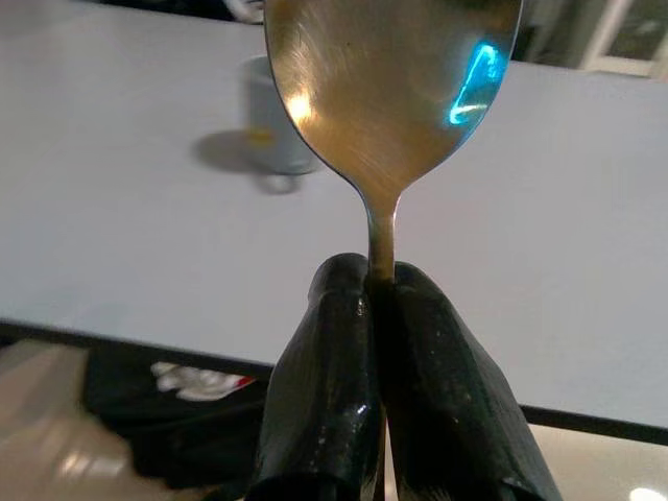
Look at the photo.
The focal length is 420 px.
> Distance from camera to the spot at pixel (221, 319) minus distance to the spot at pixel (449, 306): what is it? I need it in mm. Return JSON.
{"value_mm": 158}
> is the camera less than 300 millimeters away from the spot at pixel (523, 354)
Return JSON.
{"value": true}
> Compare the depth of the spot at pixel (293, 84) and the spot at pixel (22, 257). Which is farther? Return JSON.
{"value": "spot at pixel (22, 257)"}
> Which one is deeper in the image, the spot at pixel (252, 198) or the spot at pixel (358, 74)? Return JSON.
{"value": "spot at pixel (252, 198)"}
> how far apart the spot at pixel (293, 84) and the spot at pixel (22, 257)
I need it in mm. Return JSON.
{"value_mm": 240}
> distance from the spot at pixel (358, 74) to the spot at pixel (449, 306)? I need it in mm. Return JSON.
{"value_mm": 59}
